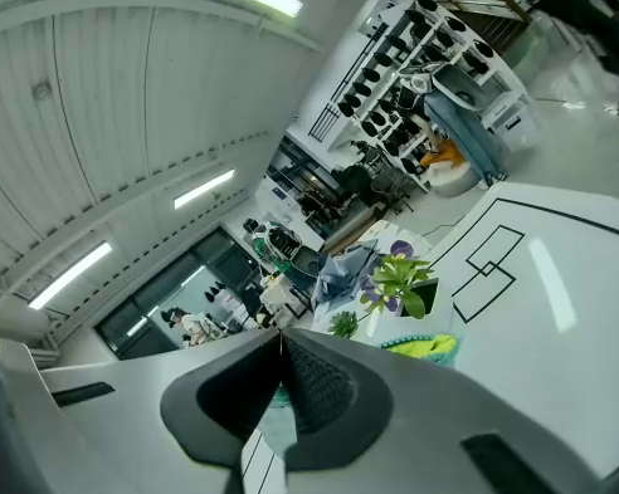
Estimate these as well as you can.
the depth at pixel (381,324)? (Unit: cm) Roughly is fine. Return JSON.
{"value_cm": 38}
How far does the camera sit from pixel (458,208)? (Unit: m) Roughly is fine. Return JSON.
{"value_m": 1.69}
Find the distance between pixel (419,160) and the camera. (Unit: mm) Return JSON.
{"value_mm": 2285}
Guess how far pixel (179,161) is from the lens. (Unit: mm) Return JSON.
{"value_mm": 1988}
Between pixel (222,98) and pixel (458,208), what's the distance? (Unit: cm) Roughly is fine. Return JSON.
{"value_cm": 294}
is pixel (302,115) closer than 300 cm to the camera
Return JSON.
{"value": false}
